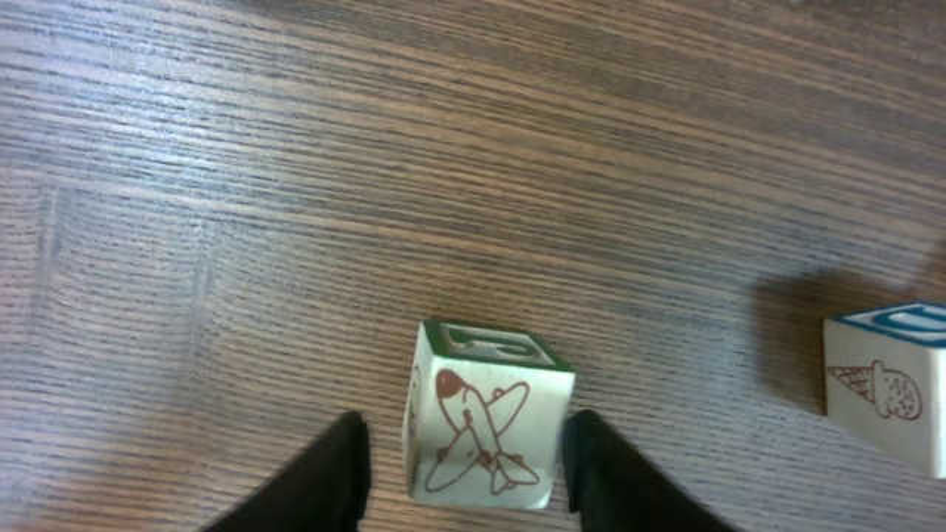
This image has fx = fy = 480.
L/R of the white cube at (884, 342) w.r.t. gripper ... right
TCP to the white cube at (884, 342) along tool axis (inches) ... 0.9
